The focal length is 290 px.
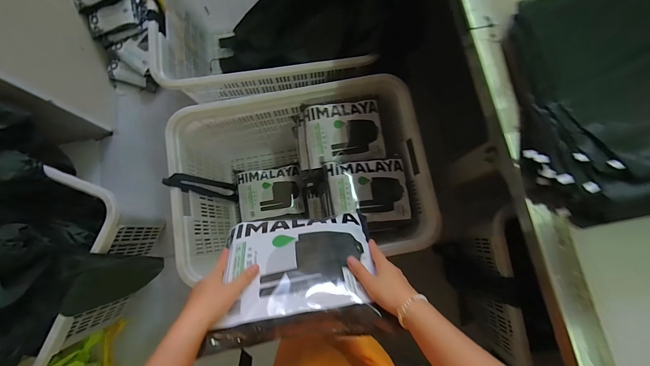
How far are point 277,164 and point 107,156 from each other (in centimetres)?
78.7

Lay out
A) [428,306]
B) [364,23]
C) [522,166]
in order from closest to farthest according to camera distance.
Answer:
[428,306] → [522,166] → [364,23]

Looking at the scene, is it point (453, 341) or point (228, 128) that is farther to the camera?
point (228, 128)

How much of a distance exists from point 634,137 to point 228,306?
2.112ft

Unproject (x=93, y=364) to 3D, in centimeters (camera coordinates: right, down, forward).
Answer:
(-88.7, 69.3, 109.3)

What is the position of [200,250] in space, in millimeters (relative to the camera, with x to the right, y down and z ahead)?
(-417, 226, 953)

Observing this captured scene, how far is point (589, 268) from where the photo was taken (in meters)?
0.681

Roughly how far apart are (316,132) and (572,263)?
0.720m

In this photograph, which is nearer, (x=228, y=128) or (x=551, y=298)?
(x=551, y=298)

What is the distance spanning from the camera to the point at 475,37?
1.723ft

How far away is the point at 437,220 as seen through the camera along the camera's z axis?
0.844 metres

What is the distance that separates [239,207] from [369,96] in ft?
2.253

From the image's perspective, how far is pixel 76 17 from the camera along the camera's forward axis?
126.0 centimetres

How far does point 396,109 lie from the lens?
98.3cm

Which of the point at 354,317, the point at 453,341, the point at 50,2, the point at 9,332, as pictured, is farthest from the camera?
the point at 50,2

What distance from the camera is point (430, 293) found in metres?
1.262

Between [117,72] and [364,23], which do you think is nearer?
[364,23]

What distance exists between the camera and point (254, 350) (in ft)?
2.123

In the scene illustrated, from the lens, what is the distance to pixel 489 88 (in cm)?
50.9

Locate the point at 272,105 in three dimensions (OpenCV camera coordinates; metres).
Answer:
(-0.183, -0.272, 0.996)

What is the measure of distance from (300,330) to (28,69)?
1.540m

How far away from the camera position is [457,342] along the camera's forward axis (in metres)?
0.335

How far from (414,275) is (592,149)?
1.033 metres
